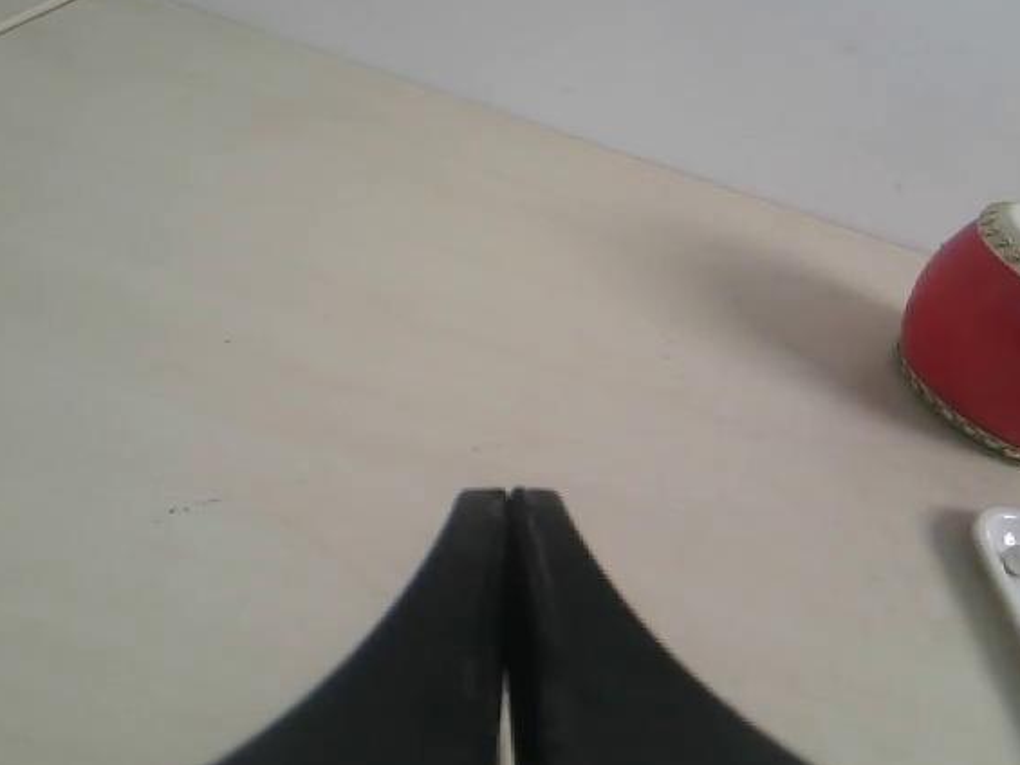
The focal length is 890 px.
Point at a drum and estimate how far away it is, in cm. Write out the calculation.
Position in the image: (993, 331)
Edges: (993, 204), (993, 450)
Size in the image = 450 - 204 = 246 px
Real size ≈ 13.5 cm
Depth = focal length * real size / size in the image = 890 * 13.5 / 246 = 48.8 cm
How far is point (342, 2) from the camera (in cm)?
63.5
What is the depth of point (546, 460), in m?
0.386
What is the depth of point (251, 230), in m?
0.459
